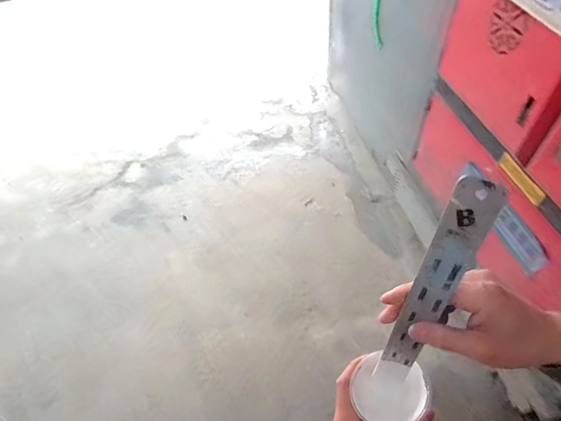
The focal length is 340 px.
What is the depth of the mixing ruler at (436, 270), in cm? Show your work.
Endpoints: (487, 179), (405, 366)
True size ≈ 16.4 cm
Size in the image = √((487 - 405)² + (366 - 179)²) = 204 px
Distance from the camera = focal length · true size / size in the image = 340 · 16.4 / 204 = 27.3 cm
